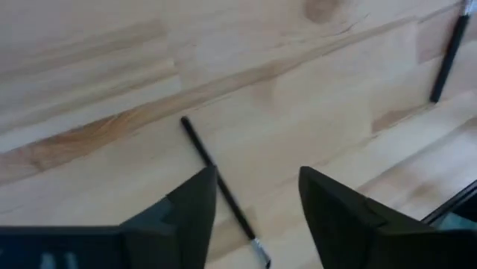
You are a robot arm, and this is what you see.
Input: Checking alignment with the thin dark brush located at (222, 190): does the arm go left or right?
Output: Left
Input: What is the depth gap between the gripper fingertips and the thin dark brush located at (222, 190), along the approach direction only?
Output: 4.8 centimeters
